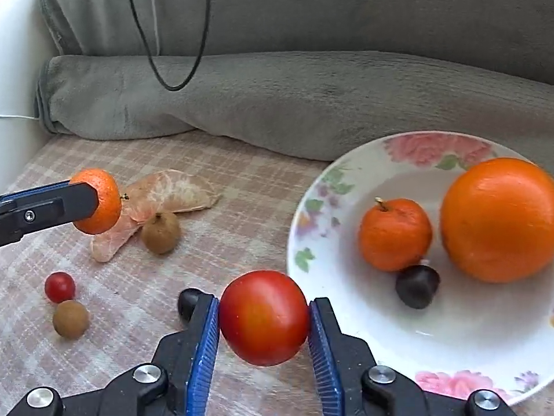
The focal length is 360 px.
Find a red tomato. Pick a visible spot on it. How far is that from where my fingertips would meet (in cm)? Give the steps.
Where the fingertips would meet: at (262, 315), depth ≈ 12.9 cm
Red tomato: at (265, 317), depth ≈ 10.8 cm
Ahead = object depth - fingertip depth = 10.8 - 12.9 = -2.1 cm
Right of the fingertips ≈ 0.1 cm
Down from the fingertips ≈ -0.5 cm
Straight-line distance = sqrt(ahead^2 + right^2 + down^2) = sqrt((-2.1)^2 + 0.1^2 + (-0.5)^2) = 2.2 cm
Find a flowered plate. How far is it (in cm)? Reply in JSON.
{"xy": [478, 343], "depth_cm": 14.6}
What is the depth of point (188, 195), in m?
0.263
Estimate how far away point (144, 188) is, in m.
0.263
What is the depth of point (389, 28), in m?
0.213
